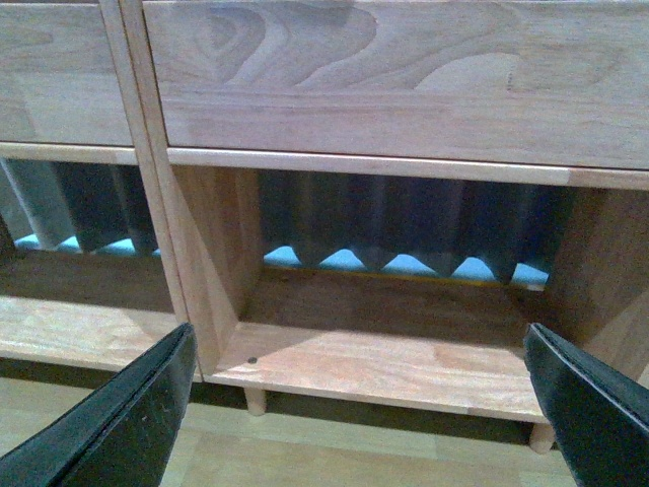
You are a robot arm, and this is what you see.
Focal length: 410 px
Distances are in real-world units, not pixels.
> Please compute the straight-line distance between point 602,155 and point 346,120. No need to be exact. Reply in plain English.
Straight-line distance, point 602,155 to point 346,120: 24 cm.
> Compute the norm of the vector from point 441,145 to point 294,57. No need to be exact. Reply in plain English.
Measured point to point, point 441,145 and point 294,57 are 16 cm apart.
> What distance is point 592,314 from the camera at? No need to be exact. Reply in plain English.
Looking through the camera, point 592,314 is about 59 cm away.
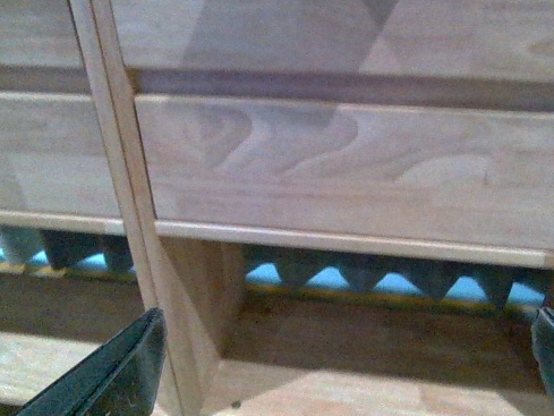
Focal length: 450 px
> Please compute the straight-line distance between point 65,48 and point 352,76. No need to be exact. Reply in plain English.
Straight-line distance, point 65,48 to point 352,76: 27 cm.
> Compute the norm of the vector from point 205,65 to point 127,41. No need to be exact. Reply in plain English.
Measured point to point, point 205,65 and point 127,41 are 7 cm apart.
> What distance is point 205,65 from the camera at? No need to be exact. Reply in plain English.
Looking through the camera, point 205,65 is about 40 cm away.
